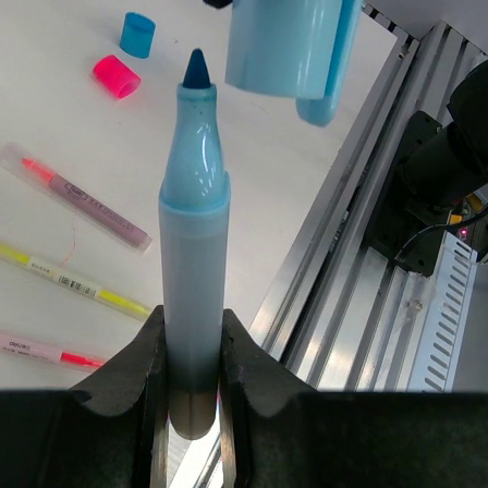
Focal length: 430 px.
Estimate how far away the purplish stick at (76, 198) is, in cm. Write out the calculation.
Real size: about 12.2 cm
Edge pixels: (2, 151), (148, 244)
Size in pixels = sqrt((148 - 2)^2 + (244 - 151)^2) = 173 px
Distance = focal length * real size / size in pixels = 430 * 12.2 / 173 = 30.3 cm
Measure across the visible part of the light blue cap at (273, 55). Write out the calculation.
Real size: about 2.0 cm
Edge pixels: (228, 51), (346, 63)
Size in pixels = sqrt((346 - 228)^2 + (63 - 51)^2) = 119 px
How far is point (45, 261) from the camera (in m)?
0.27
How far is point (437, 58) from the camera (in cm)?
54.3
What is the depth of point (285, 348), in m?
0.32
